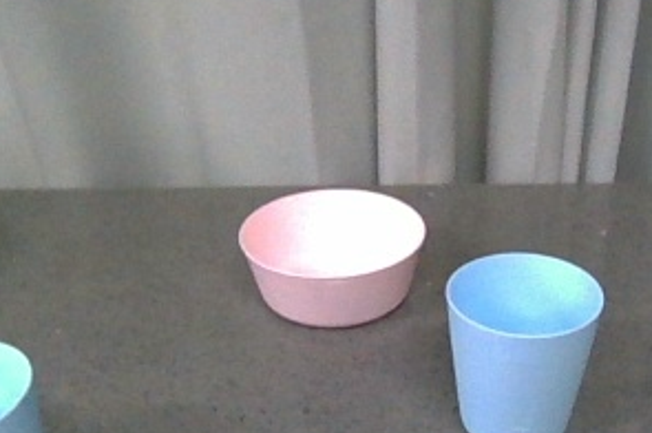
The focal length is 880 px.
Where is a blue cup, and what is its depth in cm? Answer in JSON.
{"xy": [527, 310], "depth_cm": 47.2}
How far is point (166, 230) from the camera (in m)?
0.680
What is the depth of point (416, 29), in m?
0.657
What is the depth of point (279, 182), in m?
0.759
